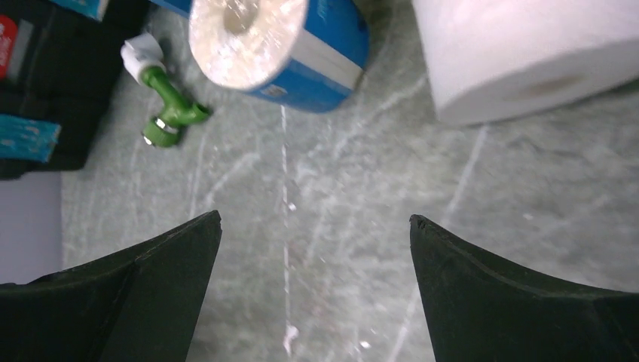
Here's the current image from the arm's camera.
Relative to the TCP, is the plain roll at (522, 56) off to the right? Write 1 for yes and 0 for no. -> 1
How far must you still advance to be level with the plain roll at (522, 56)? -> around 0.047 m
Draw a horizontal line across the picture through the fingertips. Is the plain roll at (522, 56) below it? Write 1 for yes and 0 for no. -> 0
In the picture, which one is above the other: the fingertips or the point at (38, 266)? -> the fingertips
